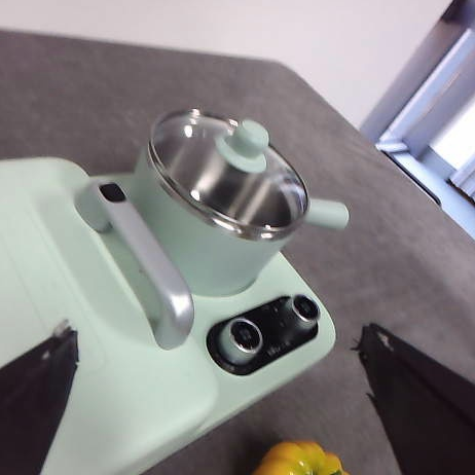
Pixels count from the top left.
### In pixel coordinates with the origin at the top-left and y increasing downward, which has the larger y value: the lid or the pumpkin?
The pumpkin.

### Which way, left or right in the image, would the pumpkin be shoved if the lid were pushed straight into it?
Right.

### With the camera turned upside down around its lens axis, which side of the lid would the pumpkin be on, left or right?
Left.

